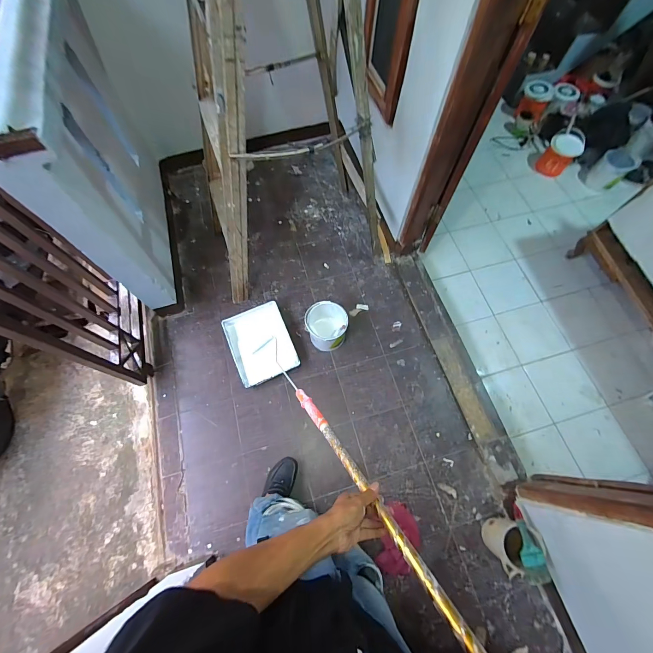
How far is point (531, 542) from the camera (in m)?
1.024
